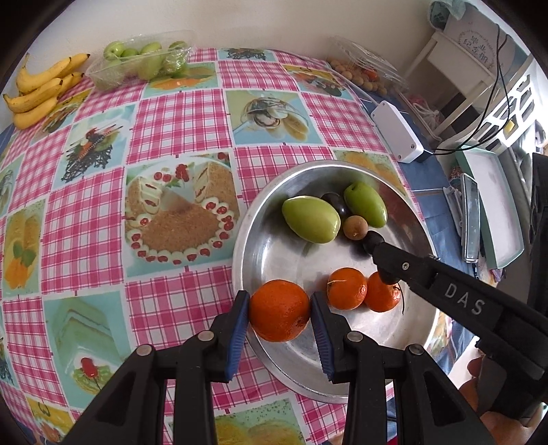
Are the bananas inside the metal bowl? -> No, the bananas are lying on the table at the upper left.
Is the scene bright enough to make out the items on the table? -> Yes, the table is well lit and the items on it are easy to see.
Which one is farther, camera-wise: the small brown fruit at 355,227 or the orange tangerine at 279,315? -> the small brown fruit
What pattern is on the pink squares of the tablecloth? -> A pink and white check
